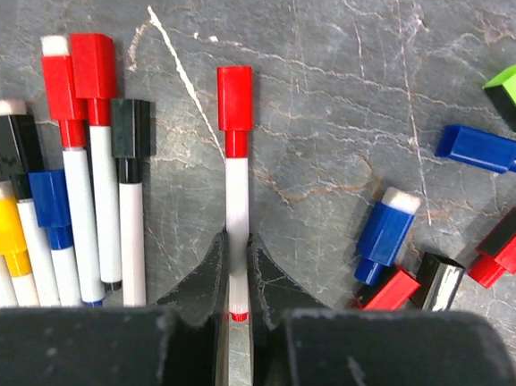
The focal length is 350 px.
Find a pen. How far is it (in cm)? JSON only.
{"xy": [68, 110], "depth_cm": 13.4}
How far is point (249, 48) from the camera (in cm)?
13.7
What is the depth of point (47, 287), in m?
0.15
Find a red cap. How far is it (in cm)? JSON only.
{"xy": [235, 79], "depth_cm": 12.7}
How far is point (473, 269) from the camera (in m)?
0.14
